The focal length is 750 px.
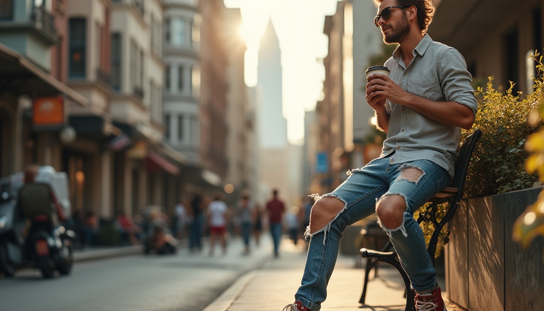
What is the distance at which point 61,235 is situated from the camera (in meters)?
11.9

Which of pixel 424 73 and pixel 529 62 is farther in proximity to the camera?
pixel 529 62

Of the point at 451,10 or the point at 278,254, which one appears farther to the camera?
the point at 278,254

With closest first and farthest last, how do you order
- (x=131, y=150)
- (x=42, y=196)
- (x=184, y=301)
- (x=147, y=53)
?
(x=184, y=301)
(x=42, y=196)
(x=131, y=150)
(x=147, y=53)

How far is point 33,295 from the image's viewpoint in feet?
28.0

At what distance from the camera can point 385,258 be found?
4.37 meters

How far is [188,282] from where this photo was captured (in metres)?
10.8

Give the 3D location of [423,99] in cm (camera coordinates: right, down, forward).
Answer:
(84, -31, 412)

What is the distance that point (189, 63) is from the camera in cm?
5267

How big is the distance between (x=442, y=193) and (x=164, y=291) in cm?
566

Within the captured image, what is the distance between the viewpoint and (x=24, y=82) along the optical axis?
59.8 ft

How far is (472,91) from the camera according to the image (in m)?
4.11

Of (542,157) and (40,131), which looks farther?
(40,131)

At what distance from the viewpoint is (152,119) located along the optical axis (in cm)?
3687

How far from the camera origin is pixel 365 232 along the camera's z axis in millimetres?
7731

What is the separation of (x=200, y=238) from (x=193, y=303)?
14.9 meters

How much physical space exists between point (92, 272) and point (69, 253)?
0.91 metres

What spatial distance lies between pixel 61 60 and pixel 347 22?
1706 cm

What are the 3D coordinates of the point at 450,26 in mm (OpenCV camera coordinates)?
(3129, -2253, 13114)

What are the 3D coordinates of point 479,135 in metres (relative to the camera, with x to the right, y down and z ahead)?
(1.15, -0.11, 4.14)

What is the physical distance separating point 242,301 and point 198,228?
1576 centimetres

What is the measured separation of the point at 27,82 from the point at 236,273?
8348mm

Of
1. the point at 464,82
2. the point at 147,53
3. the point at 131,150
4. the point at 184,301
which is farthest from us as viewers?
the point at 147,53
